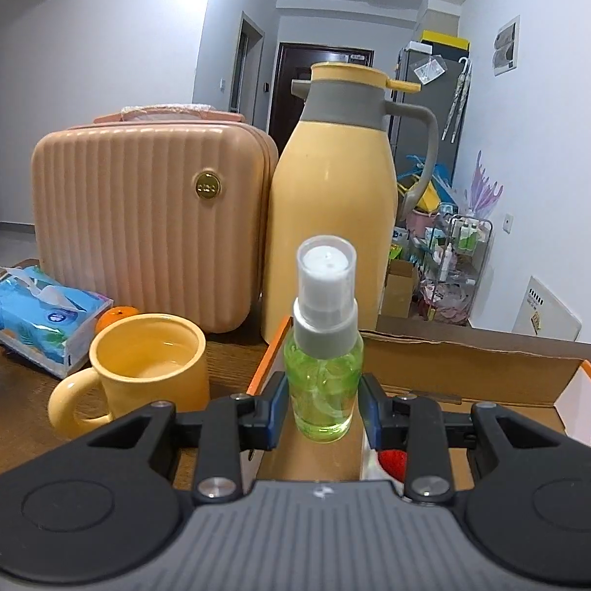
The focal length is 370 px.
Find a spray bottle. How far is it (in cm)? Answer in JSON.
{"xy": [325, 348], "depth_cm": 11.1}
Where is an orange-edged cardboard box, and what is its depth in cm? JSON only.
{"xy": [563, 393], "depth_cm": 33.5}
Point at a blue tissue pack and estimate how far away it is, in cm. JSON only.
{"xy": [45, 321], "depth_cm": 27.8}
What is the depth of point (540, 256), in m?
1.304
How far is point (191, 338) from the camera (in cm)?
28.9
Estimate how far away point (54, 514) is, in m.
0.039
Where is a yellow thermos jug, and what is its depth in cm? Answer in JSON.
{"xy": [335, 180], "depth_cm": 33.2}
